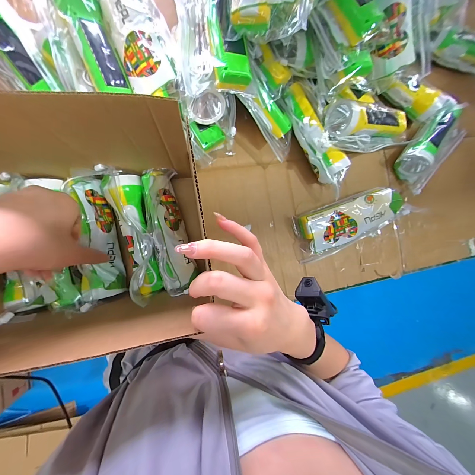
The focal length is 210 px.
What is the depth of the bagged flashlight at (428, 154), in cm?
39.9
